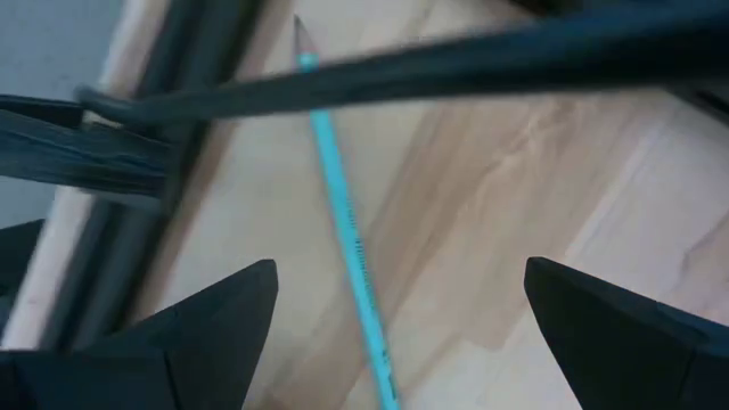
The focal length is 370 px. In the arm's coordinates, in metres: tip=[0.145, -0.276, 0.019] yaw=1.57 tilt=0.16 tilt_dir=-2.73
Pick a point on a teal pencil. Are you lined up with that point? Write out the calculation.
Teal pencil: at (343, 210)
Going straight down, the gripper lands at: (398, 237)
Offset right in the picture ≈ -0.020 m
Offset up in the picture ≈ 0.011 m
Picture right, in the arm's axes = (cos(yaw), sin(yaw)) = (cos(1.57), sin(1.57)) = (0.001, 1.000)
Picture up, in the arm's axes = (-sin(yaw), cos(yaw)) = (-1.000, 0.001)
Move = offset right × picture right + offset up × picture up = -0.020 × (0.001, 1.000) + 0.011 × (-1.000, 0.001) = (-0.011, -0.020) m
Target = tip + move = (0.145, -0.276) + (-0.011, -0.020) = (0.134, -0.296) m
Distance to move = √((-0.011)² + (-0.020)²) = 0.023 m
Lined up (within 0.02 m)? 0.023 ≥ 0.02, so no
